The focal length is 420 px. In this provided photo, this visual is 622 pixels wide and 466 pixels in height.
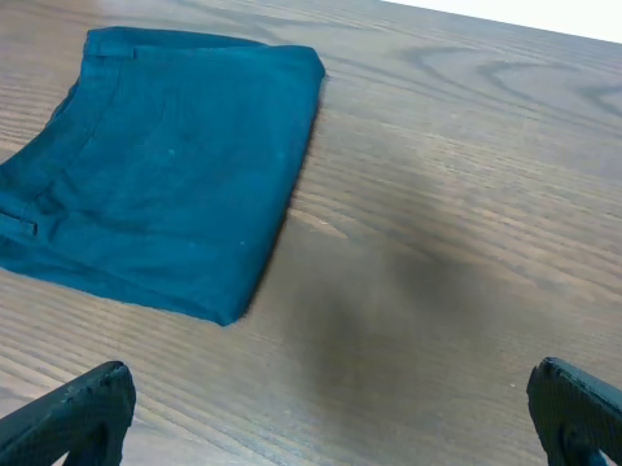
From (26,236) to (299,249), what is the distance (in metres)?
0.22

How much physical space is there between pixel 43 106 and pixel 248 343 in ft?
1.16

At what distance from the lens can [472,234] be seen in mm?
360

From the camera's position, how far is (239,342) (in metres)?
0.32

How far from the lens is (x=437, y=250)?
13.95 inches

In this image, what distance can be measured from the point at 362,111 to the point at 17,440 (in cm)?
41.9

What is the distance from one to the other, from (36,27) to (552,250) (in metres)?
0.64

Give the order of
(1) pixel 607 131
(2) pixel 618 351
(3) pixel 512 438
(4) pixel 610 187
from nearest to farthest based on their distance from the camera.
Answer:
(3) pixel 512 438 < (2) pixel 618 351 < (4) pixel 610 187 < (1) pixel 607 131

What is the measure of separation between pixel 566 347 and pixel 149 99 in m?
0.42

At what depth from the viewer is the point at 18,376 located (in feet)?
1.04

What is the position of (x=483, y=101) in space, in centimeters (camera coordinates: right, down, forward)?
(18.5, -14.1, 44.0)

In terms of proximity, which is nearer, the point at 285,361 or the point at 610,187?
the point at 285,361

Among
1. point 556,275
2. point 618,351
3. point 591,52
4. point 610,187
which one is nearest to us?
point 618,351

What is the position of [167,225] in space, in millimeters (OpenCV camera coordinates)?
(-110, -6, 333)

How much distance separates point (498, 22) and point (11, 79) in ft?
1.89

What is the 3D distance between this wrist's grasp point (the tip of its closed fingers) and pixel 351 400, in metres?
0.22

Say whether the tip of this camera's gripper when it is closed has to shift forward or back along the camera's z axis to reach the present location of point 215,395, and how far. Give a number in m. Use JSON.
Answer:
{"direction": "forward", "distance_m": 0.209}

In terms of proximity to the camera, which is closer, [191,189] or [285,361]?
[285,361]

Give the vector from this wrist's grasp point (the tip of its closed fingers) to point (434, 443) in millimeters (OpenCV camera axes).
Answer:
(80, 110, 186)

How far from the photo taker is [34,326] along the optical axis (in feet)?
1.10

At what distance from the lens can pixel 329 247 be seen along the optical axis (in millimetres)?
360

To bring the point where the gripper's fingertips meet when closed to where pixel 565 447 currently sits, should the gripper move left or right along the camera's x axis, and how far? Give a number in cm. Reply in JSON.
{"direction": "right", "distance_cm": 4.6}

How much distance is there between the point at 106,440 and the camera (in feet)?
0.29

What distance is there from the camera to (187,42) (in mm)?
441

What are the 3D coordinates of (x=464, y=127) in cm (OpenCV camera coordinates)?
(15.8, -10.8, 42.3)

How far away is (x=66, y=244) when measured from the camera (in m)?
0.33

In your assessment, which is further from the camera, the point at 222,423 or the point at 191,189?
the point at 191,189
